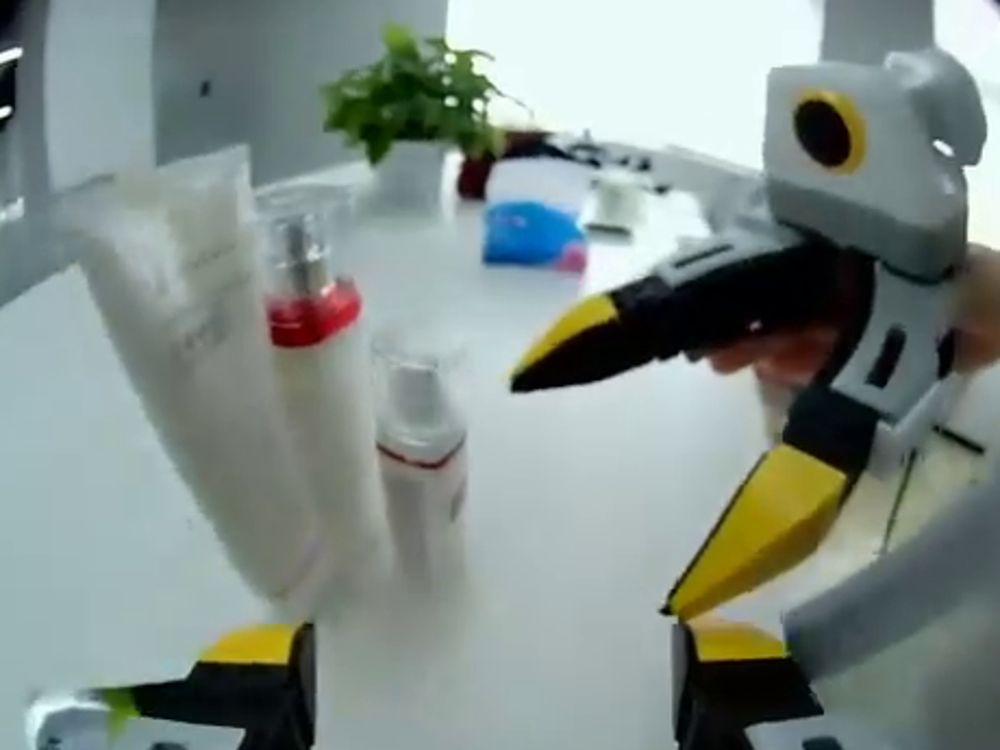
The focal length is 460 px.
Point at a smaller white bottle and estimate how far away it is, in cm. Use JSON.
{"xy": [422, 431], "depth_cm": 15.6}
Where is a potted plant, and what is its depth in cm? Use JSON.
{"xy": [414, 105], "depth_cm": 65.9}
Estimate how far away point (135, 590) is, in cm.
18.5
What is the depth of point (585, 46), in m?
1.52
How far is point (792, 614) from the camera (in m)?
0.20
